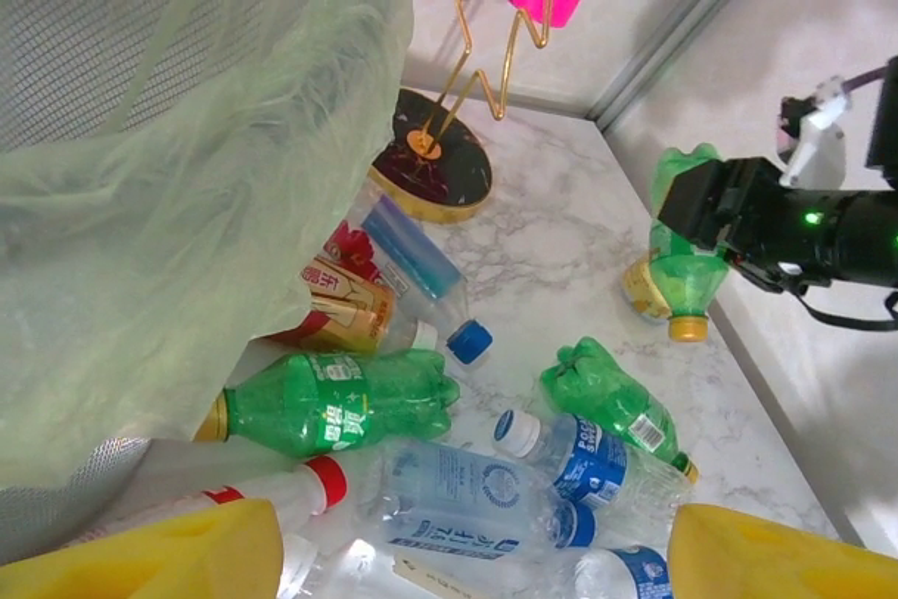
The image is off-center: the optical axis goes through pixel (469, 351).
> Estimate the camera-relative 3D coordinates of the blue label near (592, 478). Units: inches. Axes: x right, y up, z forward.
(3.3, -3.5, 15.8)
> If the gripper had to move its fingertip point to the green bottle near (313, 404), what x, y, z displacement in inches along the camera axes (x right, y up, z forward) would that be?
(-3.4, 0.0, 8.7)
